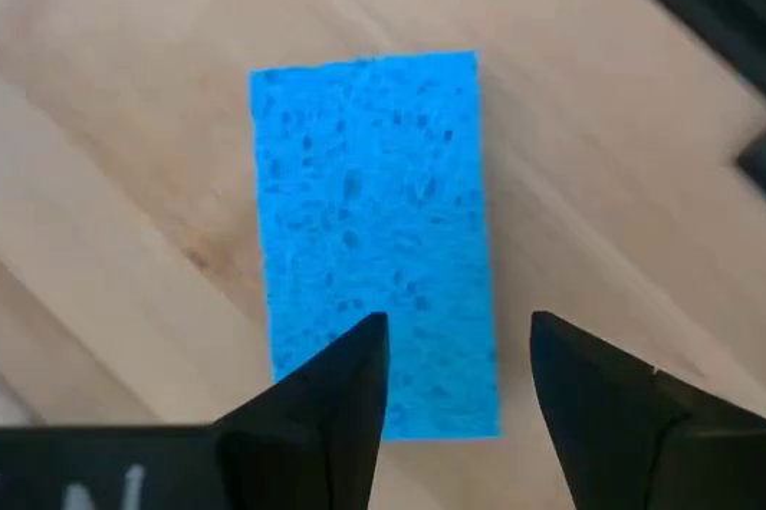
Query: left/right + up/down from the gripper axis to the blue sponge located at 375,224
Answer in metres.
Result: Left by 0.022 m; up by 0.021 m
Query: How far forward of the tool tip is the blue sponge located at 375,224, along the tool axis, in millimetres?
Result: 23 mm
